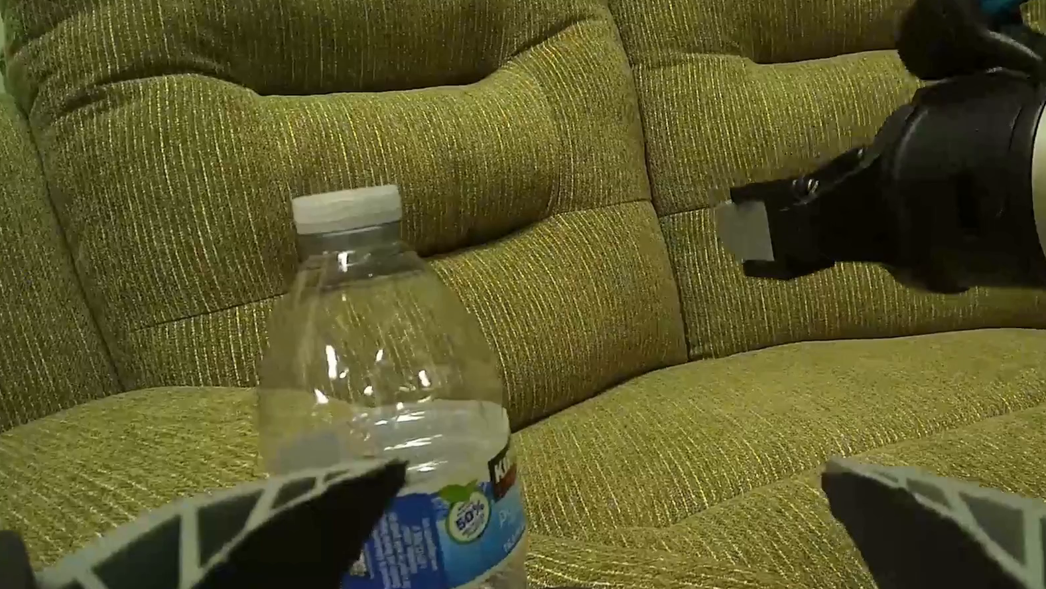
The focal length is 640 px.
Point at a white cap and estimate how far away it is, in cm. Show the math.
Pixel: (367, 206)
Edges: (293, 218), (400, 202)
Size in the image = sqrt((400 - 293)^2 + (218 - 202)^2) = 108 px
Real size ≈ 2.7 cm
Depth = focal length * real size / size in the image = 640 * 2.7 / 108 = 16.0 cm
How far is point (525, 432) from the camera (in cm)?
65.0
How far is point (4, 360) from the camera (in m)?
0.459
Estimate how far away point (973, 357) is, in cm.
69.5
